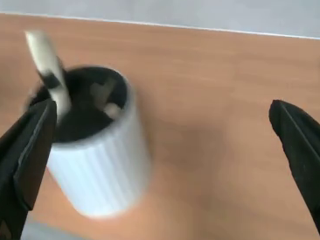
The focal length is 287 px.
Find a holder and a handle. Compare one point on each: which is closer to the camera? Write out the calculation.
Holder: at (96, 154), depth ≈ 36.0 cm
Handle: at (44, 60), depth ≈ 30.9 cm
Comparison: 30.9 < 36.0
Answer: handle
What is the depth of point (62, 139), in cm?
34.1
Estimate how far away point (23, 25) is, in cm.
91.4
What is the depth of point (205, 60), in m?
0.675
